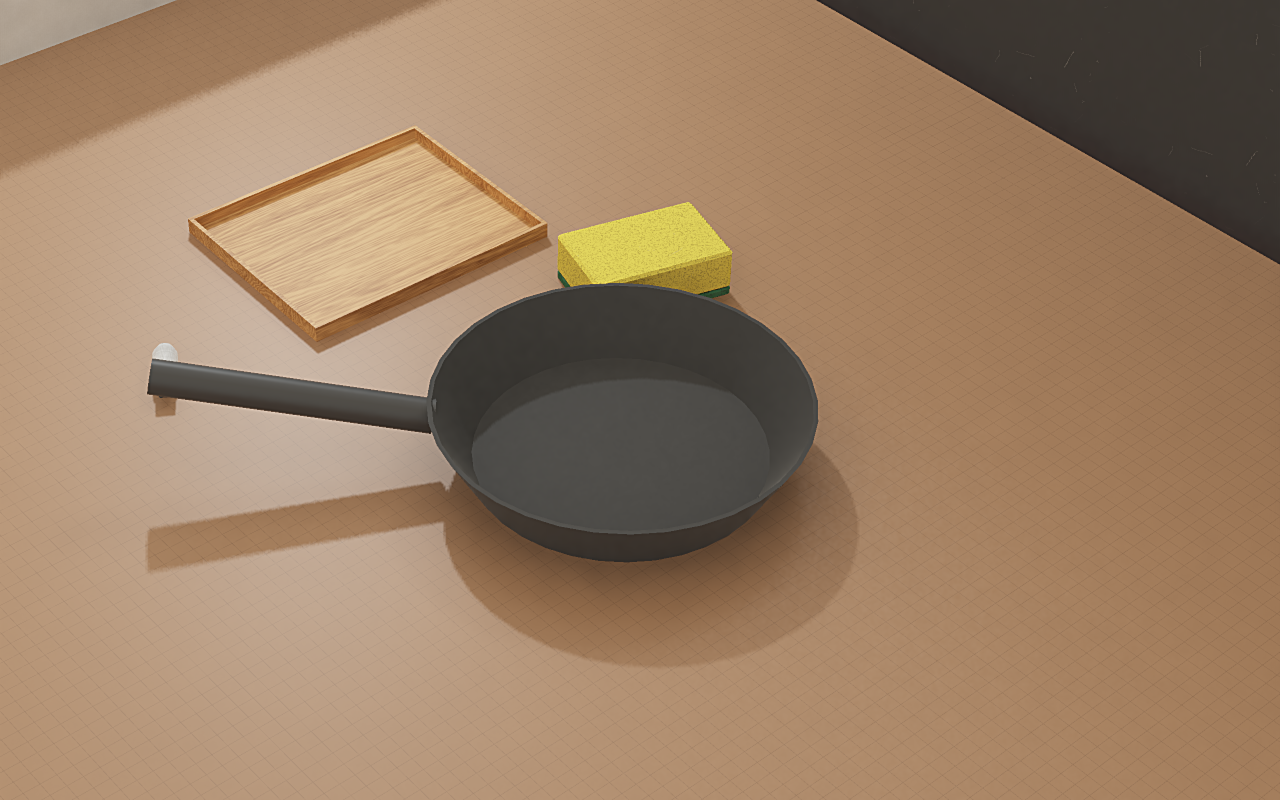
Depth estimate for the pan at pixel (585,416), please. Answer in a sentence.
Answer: The image puts the pan at pixel (585,416) at a depth of 1.50 metres.
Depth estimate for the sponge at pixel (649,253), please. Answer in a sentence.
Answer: The image puts the sponge at pixel (649,253) at a depth of 1.59 metres.
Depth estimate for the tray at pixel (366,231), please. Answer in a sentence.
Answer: The image puts the tray at pixel (366,231) at a depth of 1.65 metres.
